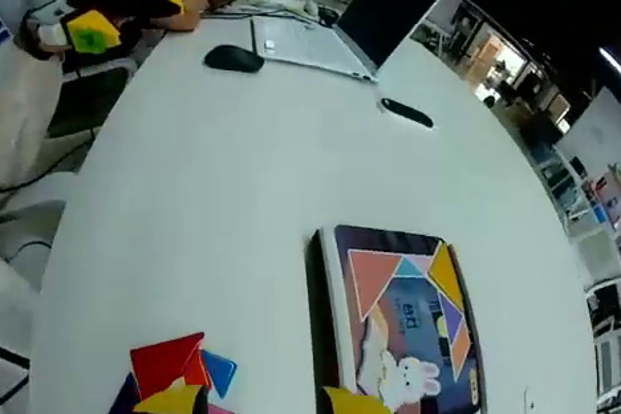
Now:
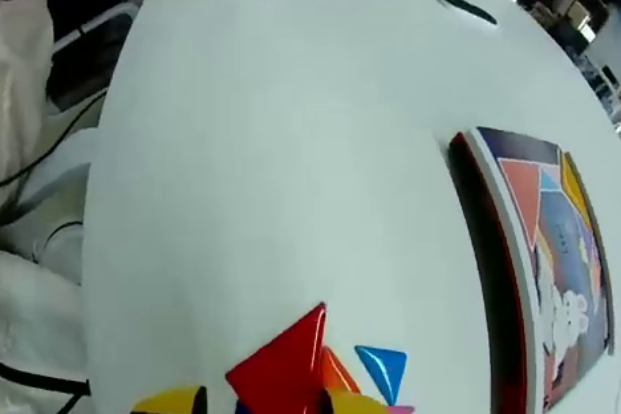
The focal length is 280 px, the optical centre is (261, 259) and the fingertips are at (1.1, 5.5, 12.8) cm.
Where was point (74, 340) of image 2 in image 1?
[25, 325]
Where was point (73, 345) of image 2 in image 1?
[24, 329]
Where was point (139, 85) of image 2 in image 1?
[115, 148]
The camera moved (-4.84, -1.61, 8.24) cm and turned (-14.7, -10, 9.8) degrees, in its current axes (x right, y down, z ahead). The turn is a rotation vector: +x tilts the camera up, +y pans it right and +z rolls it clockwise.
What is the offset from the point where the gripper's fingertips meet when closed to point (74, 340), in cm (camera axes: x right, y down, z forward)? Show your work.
Same point in image 1: (25, 325)
Lens distortion: too large to triangulate
Estimated depth ≈ 14.5 cm
Right of the camera ≈ -11.9 cm
Down from the camera ≈ 5.2 cm
From the fingertips = (right, down, depth) − fingertips = (-11.9, 5.2, 14.5) − (1.1, 5.5, 12.8) = (-13.0, -0.3, 1.7) cm
If I closed now, would that point be between the fingertips? no
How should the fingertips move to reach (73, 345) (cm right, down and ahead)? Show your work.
Same point in image 1: (24, 329)
Lens distortion: too large to triangulate
Estimated depth ≈ 14.4 cm
Right of the camera ≈ -12.0 cm
Down from the camera ≈ 5.5 cm
From the fingertips = (right, down, depth) − fingertips = (-12.0, 5.5, 14.4) − (1.1, 5.5, 12.8) = (-13.1, 0.0, 1.6) cm
If I closed now, would that point be between the fingertips? no
